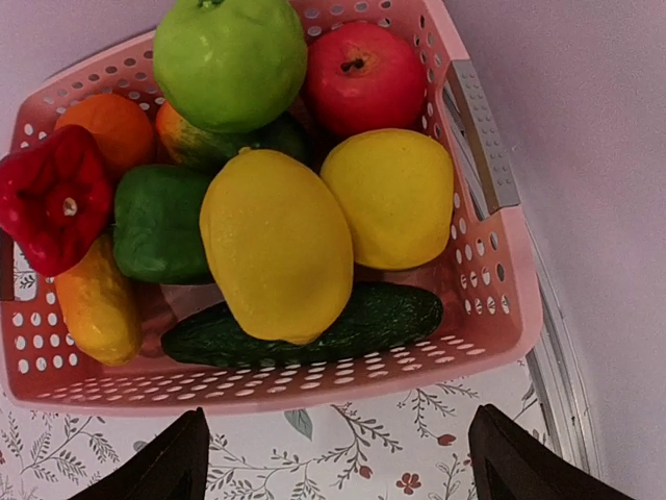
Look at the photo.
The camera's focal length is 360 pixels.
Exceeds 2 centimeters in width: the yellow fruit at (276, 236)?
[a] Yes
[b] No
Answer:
a
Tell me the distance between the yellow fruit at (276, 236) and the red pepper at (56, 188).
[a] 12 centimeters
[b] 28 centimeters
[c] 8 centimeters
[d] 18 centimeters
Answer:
a
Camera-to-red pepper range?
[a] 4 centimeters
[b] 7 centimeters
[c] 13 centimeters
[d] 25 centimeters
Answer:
c
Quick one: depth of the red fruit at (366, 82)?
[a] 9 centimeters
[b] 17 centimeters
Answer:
b
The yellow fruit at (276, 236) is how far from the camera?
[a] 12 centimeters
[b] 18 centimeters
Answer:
a
